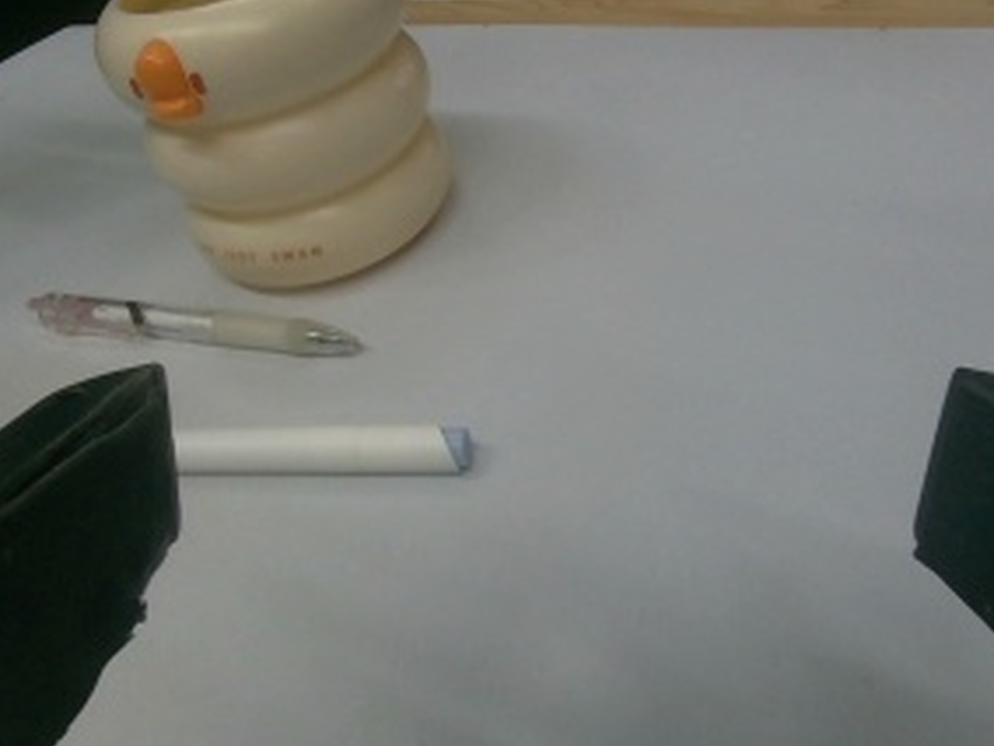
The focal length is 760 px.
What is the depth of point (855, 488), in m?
0.175
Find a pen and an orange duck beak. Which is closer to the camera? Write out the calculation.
Pen: at (75, 313), depth ≈ 29.1 cm
Orange duck beak: at (173, 89), depth ≈ 21.6 cm
Depths: 21.6 < 29.1
Closer to the camera: orange duck beak
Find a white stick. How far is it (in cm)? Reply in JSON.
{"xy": [323, 450], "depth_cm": 20.6}
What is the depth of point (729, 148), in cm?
28.5
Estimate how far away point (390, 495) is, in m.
0.203
